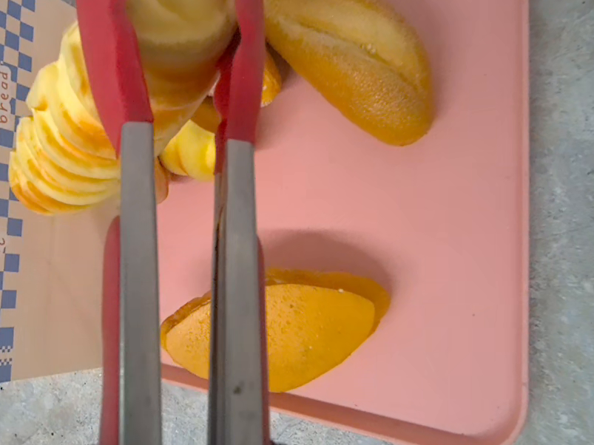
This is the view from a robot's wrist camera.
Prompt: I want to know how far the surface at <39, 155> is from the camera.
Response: ~14.9 cm

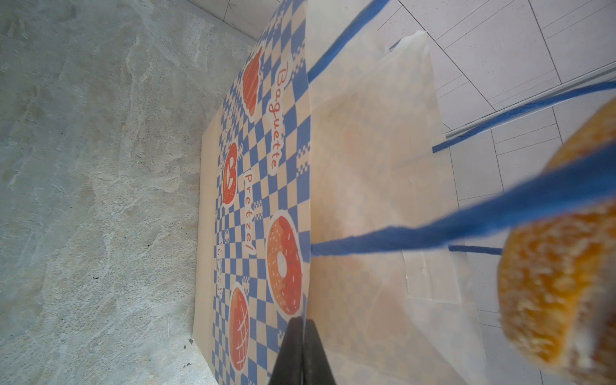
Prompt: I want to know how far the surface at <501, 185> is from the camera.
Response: ~70.7 cm

